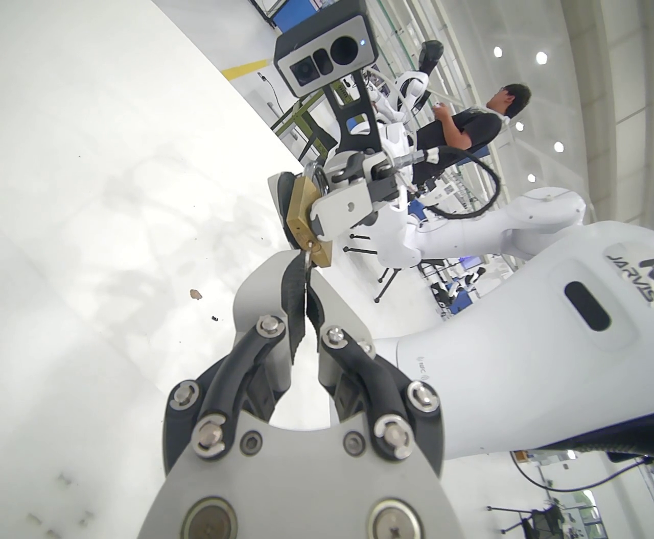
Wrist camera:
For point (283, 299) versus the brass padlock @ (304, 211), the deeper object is the brass padlock @ (304, 211).
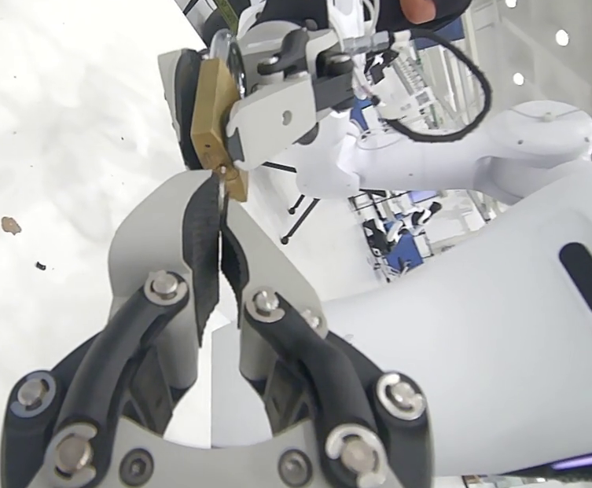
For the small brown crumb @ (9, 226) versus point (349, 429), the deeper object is the small brown crumb @ (9, 226).
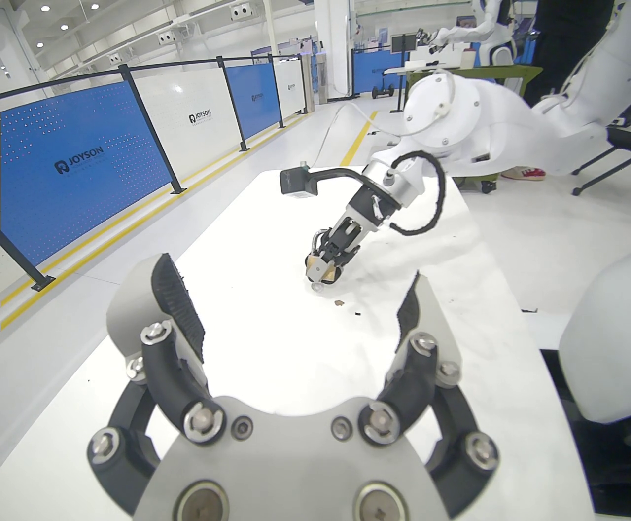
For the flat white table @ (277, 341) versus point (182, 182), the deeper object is point (182, 182).
